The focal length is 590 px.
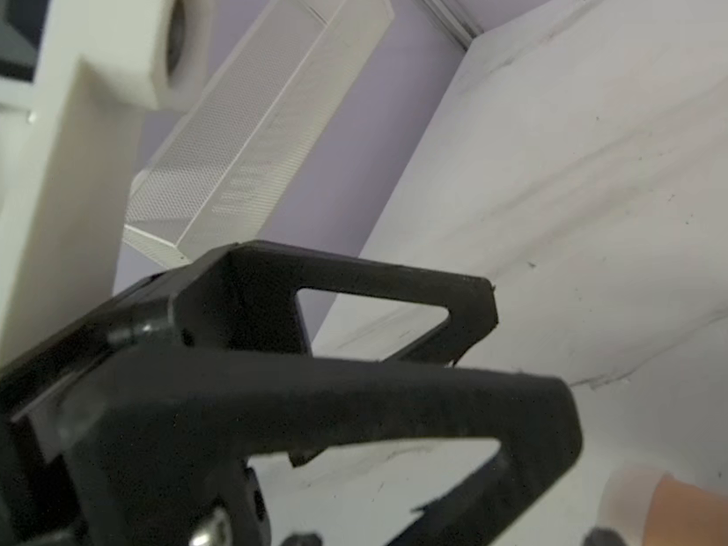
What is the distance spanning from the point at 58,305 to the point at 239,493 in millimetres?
66

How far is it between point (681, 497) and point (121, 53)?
213 millimetres

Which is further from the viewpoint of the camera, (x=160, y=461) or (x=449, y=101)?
(x=449, y=101)

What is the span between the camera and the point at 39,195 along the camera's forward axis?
0.395 feet

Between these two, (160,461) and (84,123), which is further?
(84,123)

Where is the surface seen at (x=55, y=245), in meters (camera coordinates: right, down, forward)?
(-0.062, -0.006, 0.130)

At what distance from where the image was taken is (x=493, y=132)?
1.984 ft

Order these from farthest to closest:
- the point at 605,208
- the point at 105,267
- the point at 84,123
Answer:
1. the point at 605,208
2. the point at 105,267
3. the point at 84,123

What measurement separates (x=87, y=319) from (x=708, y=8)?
49.2 centimetres

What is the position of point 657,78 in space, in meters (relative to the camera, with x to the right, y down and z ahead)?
(0.236, -0.146, 0.438)

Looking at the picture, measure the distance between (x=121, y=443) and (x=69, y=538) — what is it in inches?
0.93

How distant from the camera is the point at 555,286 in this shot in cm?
40.9

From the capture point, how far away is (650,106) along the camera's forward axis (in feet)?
1.405

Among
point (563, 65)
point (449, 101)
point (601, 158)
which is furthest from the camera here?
point (449, 101)

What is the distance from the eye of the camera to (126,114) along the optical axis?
0.136m

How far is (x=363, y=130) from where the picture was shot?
2.506 ft

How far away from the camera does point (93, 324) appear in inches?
5.58

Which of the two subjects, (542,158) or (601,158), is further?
(542,158)

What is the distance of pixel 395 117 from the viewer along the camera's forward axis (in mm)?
788

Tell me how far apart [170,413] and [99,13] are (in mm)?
73

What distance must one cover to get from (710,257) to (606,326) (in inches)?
2.88

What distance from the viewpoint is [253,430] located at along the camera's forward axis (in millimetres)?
94

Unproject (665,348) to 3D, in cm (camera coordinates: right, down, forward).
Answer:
(16.9, 3.9, 31.4)
